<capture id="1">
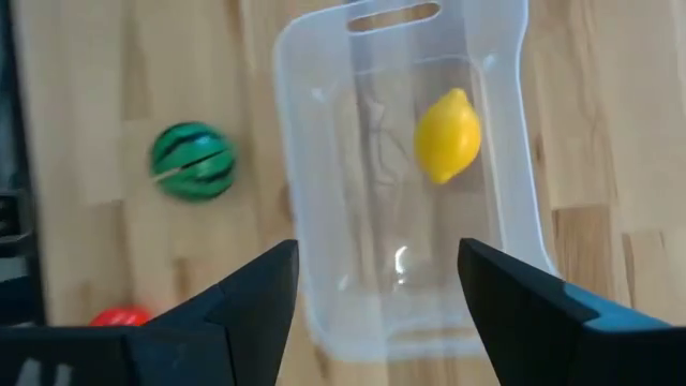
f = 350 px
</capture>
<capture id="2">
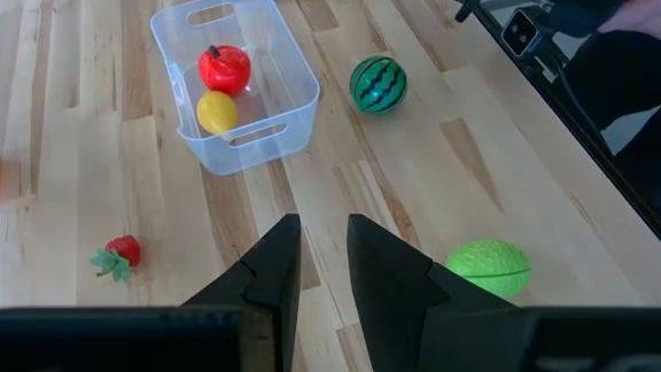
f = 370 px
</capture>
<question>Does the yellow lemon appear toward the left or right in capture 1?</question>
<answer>Right.</answer>
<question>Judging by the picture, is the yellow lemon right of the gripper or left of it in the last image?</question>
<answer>Left.</answer>
